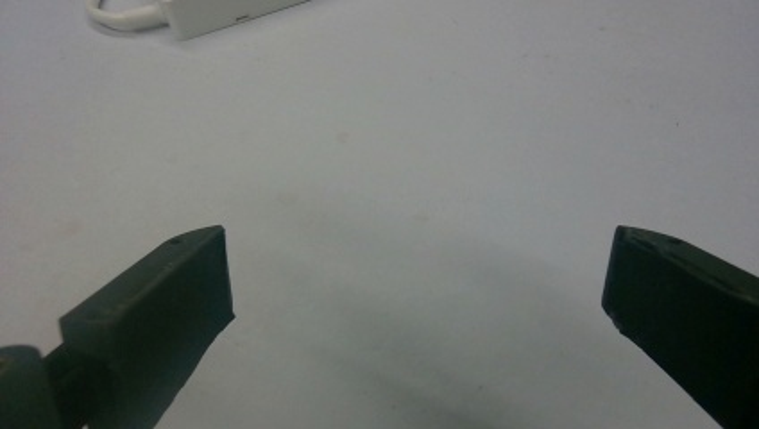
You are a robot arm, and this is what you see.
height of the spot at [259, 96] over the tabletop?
0 millimeters
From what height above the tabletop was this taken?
140 millimeters
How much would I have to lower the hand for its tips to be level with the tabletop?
43 millimeters
